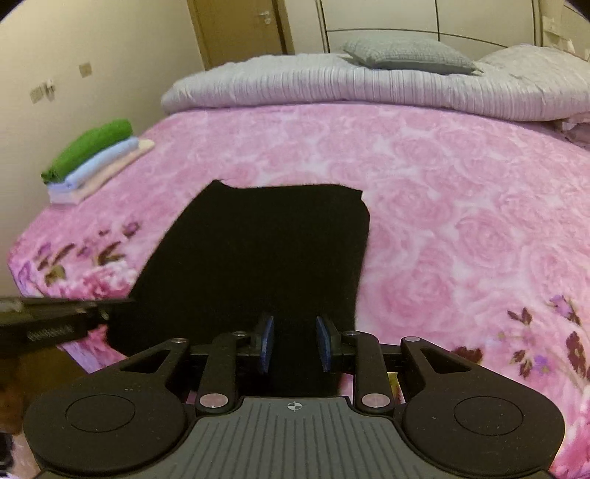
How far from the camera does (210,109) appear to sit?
37.09 inches

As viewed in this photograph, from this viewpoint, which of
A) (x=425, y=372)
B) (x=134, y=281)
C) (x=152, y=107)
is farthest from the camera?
(x=152, y=107)

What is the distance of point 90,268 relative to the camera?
355mm

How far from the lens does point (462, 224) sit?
0.305m

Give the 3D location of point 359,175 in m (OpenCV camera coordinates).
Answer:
(0.101, -0.129, 0.425)

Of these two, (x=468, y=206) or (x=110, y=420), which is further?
(x=468, y=206)

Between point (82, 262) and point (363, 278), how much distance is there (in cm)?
44.4

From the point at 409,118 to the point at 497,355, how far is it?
59.5 centimetres

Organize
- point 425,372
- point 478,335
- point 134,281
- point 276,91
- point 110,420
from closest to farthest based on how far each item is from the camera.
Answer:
point 110,420, point 425,372, point 478,335, point 134,281, point 276,91

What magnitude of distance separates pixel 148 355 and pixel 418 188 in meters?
0.402

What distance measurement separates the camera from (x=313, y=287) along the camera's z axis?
9.92 inches

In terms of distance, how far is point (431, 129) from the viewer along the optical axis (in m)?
0.530

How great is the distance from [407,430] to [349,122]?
67.4 centimetres

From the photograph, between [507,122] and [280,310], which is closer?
[280,310]

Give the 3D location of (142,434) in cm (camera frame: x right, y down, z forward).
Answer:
(-3.1, 3.7, 4.1)

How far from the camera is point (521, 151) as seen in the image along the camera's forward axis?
426mm

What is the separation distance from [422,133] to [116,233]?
2.111ft

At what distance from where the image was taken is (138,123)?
153.4cm

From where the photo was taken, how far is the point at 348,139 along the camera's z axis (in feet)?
1.758

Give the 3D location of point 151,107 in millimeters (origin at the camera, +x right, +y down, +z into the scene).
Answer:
(-1045, -1065, 1585)

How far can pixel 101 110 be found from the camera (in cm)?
124.4

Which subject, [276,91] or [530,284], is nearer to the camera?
[530,284]

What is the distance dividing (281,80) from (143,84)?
1.411m
